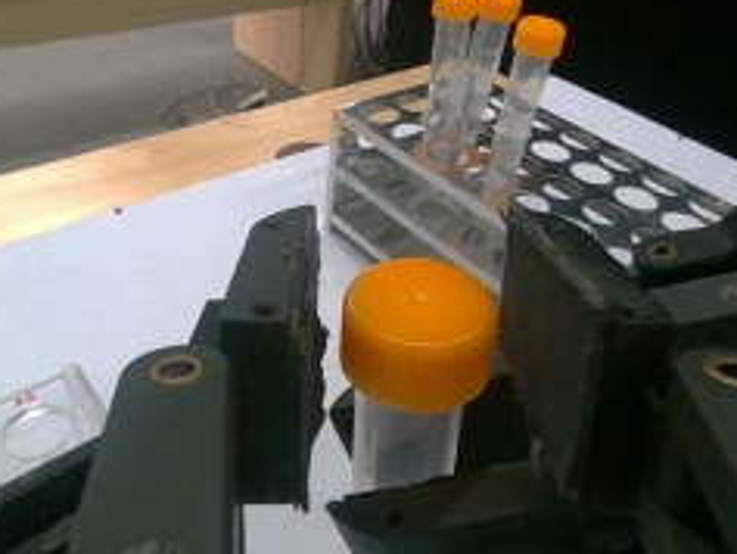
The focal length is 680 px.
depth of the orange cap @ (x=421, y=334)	9.0 centimetres
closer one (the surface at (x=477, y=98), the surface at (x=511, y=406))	the surface at (x=511, y=406)
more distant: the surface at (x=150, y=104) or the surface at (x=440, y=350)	the surface at (x=150, y=104)
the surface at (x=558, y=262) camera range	8.4 centimetres
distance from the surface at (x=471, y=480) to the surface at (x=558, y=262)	3.6 centimetres
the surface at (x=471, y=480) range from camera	10.0 centimetres
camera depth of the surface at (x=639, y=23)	116.7 centimetres
